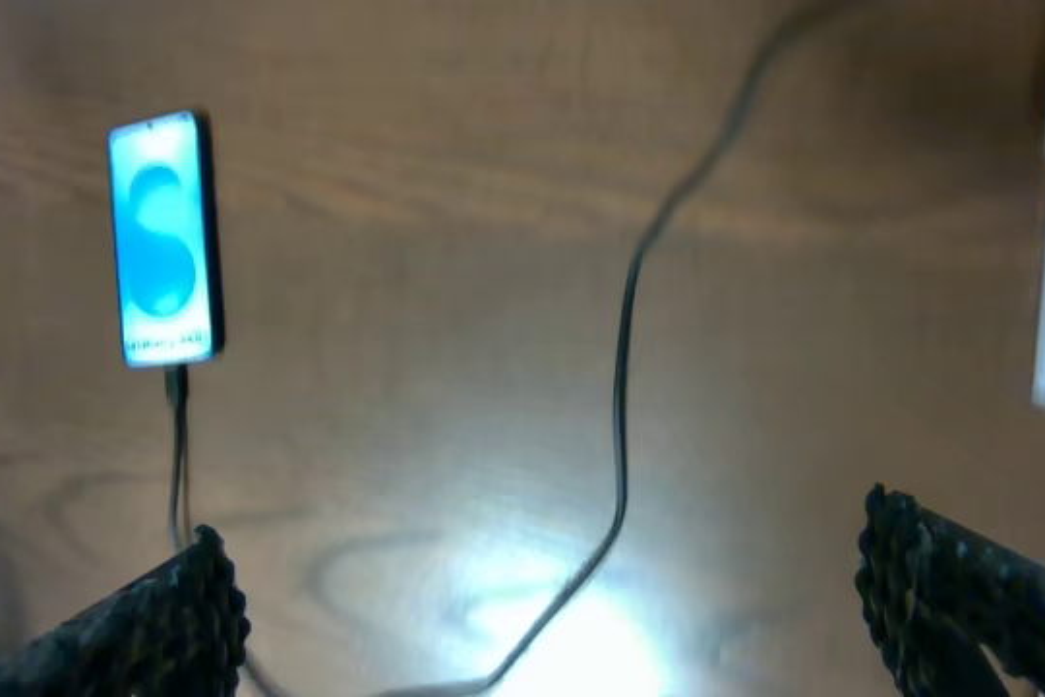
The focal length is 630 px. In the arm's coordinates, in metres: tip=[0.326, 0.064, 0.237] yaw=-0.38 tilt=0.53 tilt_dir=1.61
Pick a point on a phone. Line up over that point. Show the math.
Phone: at (167, 252)
Going straight down, the gripper lands at: (640, 435)
Error right in the image ≈ -0.299 m
Error up in the image ≈ 0.111 m
Image right, in the arm's axes = (cos(yaw), sin(yaw)) = (cos(-0.38), sin(-0.38)) = (0.929, -0.371)
Image up, in the arm's axes = (-sin(yaw), cos(yaw)) = (0.371, 0.929)
Move = error right × image right + error up × image up = -0.299 × (0.929, -0.371) + 0.111 × (0.371, 0.929) = (-0.237, 0.214) m
New position = tip + move = (0.326, 0.064) + (-0.237, 0.214) = (0.089, 0.278) m
Distance to move = √((-0.237)² + 0.214²) = 0.319 m
Lined up to begin with (within 0.02 m)? 0.319 ≥ 0.02, so no
